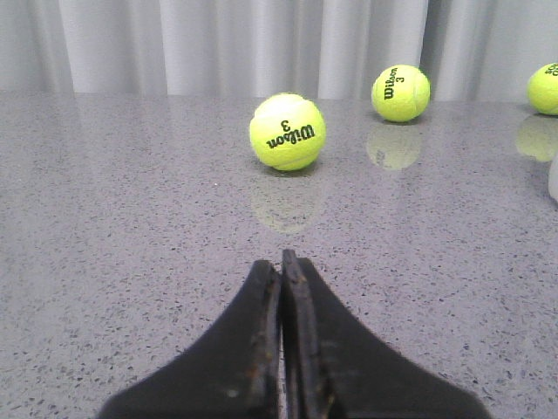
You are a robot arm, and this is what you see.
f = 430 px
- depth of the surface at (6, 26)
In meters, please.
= 0.628
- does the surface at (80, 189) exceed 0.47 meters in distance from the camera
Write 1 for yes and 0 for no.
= 0
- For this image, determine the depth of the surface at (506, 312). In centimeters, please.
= 22.4
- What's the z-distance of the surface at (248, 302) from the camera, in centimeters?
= 9.3
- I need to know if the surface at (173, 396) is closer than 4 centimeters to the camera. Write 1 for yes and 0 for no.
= 0
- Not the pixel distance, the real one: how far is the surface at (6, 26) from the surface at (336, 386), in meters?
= 0.746
